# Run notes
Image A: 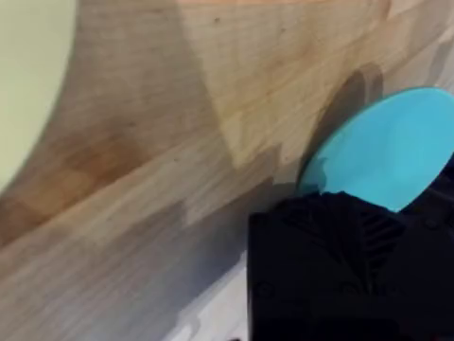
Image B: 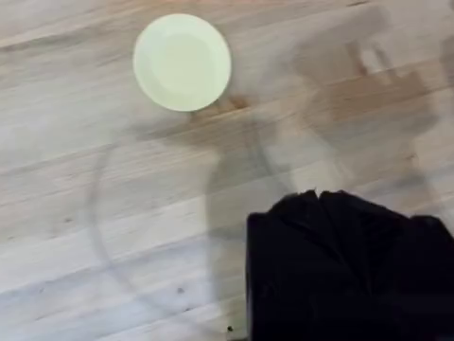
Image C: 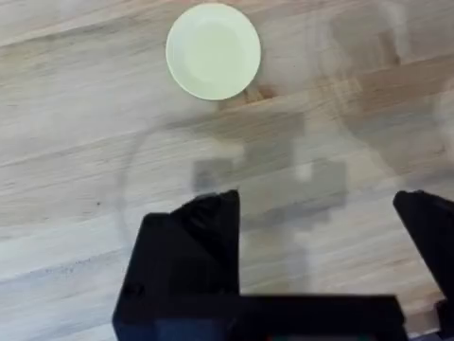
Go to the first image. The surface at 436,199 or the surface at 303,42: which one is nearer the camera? That would be the surface at 303,42.
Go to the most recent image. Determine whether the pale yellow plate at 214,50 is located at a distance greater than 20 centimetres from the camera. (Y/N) Y
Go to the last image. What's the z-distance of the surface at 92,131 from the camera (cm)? About 43.5 centimetres from the camera.
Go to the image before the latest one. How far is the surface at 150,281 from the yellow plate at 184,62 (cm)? Somewhere around 27.4 centimetres.
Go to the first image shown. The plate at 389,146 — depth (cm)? Depth: 19.3 centimetres.
